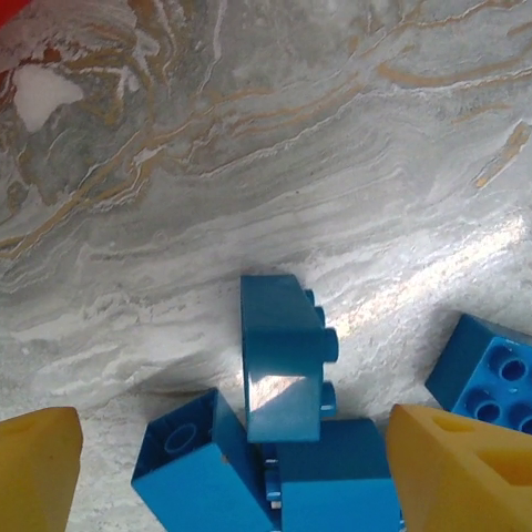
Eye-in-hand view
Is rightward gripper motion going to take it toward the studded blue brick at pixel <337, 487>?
Yes

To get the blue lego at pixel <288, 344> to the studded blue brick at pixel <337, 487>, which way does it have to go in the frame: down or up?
Down

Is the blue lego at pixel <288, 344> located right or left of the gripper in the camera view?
Right

